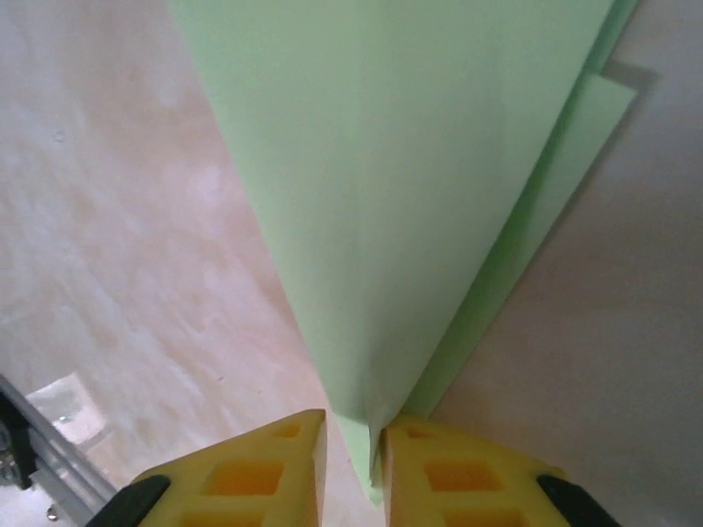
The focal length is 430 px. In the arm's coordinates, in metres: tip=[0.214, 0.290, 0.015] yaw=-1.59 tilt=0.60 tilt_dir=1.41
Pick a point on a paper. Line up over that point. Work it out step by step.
Paper: pixel (387, 126)
Where the gripper would land: (372, 412)
Error right in the picture ≈ 0.003 m
Error up in the picture ≈ 0.062 m
Picture right, in the arm's axes = (cos(yaw), sin(yaw)) = (cos(-1.59), sin(-1.59)) = (-0.019, -1.000)
Picture up, in the arm's axes = (-sin(yaw), cos(yaw)) = (1.000, -0.019)
Move = error right × picture right + error up × picture up = 0.003 × (-0.019, -1.000) + 0.062 × (1.000, -0.019) = (0.062, -0.004) m
New position = tip + move = (0.214, 0.290) + (0.062, -0.004) = (0.276, 0.286) m
Distance to move = √(0.062² + (-0.004)²) = 0.062 m
Lined up before moving (within 0.02 m)? 0.062 ≥ 0.02, so no
